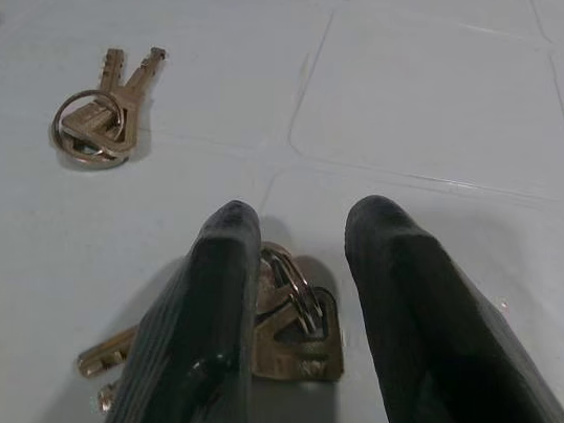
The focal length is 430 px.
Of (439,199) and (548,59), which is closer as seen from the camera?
(439,199)

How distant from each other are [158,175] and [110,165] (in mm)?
15

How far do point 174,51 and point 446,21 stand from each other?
0.428 ft

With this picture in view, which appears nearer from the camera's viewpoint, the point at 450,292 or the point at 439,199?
the point at 450,292

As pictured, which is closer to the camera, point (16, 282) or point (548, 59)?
point (16, 282)

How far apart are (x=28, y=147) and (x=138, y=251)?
53mm

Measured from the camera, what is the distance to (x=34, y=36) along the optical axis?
16.1cm

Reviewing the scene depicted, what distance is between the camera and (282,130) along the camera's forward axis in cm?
14.8

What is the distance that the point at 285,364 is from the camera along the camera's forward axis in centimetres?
10.3

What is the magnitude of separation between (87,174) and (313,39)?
0.351 feet

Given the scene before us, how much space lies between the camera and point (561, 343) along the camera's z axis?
0.380 ft

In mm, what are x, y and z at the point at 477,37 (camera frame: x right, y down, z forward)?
(92, -83, 198)

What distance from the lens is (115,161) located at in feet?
0.425

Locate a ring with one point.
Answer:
(103,125)

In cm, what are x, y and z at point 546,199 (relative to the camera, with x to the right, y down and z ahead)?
(8.9, -0.4, 14.4)

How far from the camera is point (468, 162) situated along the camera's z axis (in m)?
0.148

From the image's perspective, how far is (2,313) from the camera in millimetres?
103

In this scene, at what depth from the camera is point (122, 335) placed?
0.332 ft
